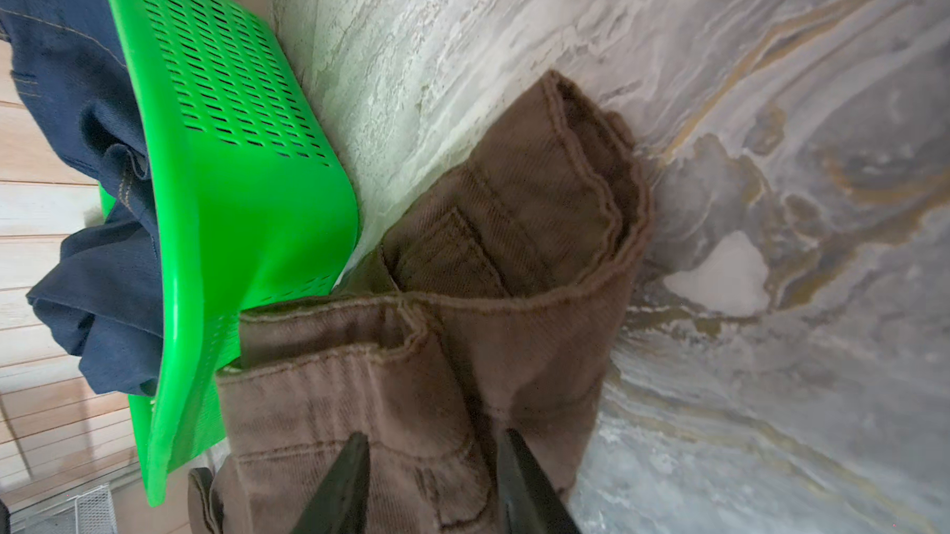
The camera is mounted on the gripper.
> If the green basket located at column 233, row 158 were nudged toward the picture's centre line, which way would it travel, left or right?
right
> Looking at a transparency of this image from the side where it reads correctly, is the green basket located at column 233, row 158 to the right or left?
left
